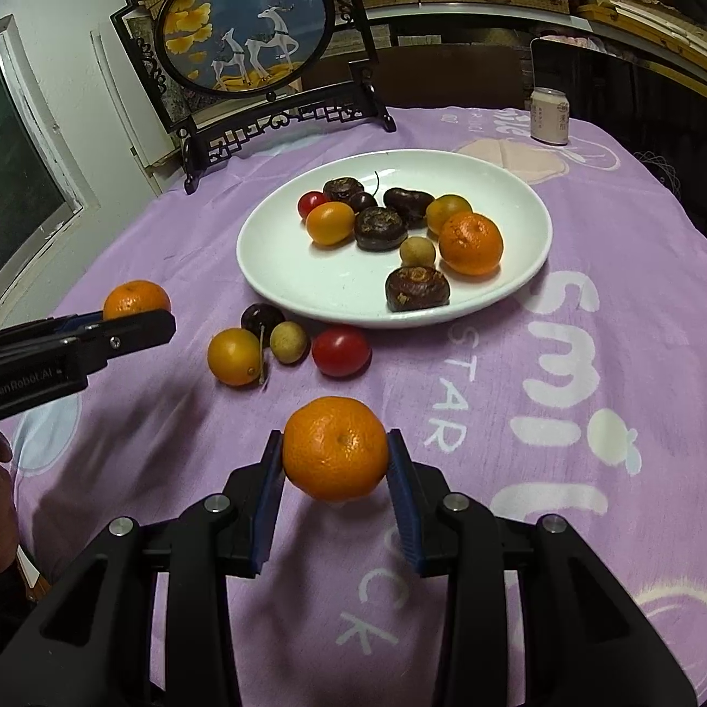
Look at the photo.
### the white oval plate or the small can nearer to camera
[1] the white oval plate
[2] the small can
[1] the white oval plate

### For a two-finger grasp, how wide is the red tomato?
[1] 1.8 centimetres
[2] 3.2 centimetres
[2] 3.2 centimetres

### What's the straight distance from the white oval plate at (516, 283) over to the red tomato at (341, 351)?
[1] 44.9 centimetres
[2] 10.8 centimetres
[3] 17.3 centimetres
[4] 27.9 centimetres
[2] 10.8 centimetres

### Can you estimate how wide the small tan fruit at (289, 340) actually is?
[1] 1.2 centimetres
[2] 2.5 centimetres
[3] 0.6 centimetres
[2] 2.5 centimetres

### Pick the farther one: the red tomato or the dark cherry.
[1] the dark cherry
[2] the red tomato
[1] the dark cherry

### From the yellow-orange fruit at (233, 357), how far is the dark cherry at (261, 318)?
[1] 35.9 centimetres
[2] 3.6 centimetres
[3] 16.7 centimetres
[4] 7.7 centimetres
[2] 3.6 centimetres

